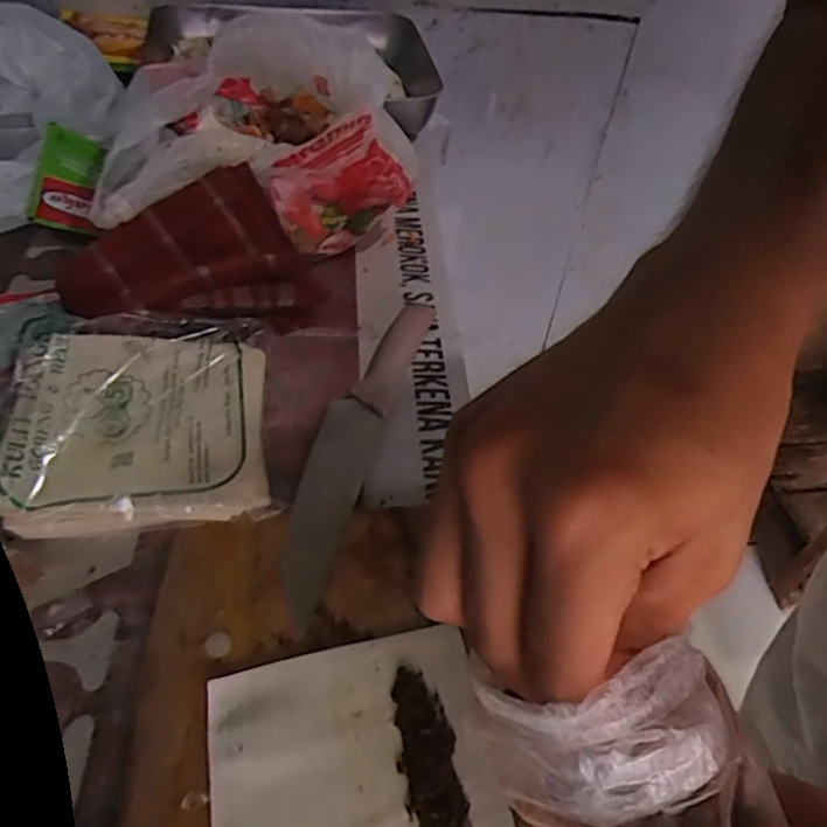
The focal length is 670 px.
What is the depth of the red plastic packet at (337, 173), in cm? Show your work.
Edges: (280, 223), (409, 143)
Real span ≈ 10.2 cm
Apparent span = sqrt((409 - 280)^2 + (223 - 143)^2) = 152 px
Distance from the camera = focal length * real span / apparent span = 670 * 10.2 / 152 = 45.0 cm
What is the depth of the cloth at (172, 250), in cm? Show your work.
Edges: (56, 287), (318, 287)
Real span ≈ 15.9 cm
Apparent span = 318 - 56 = 262 px
Distance from the camera = focal length * real span / apparent span = 670 * 15.9 / 262 = 40.7 cm
